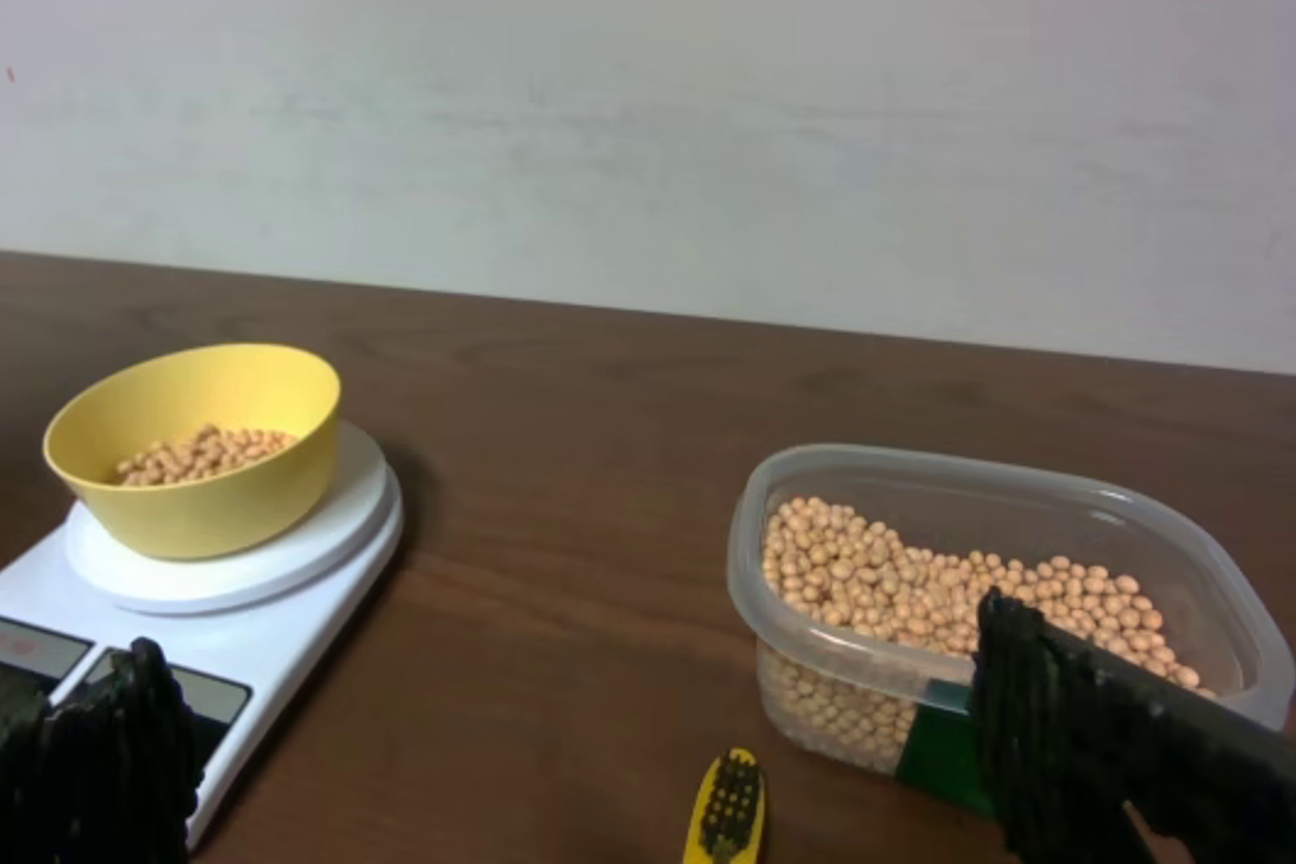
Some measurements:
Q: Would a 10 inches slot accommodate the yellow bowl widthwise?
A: yes
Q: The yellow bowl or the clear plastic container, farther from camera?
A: the yellow bowl
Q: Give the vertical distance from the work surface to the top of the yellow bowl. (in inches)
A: roughly 3.3 inches
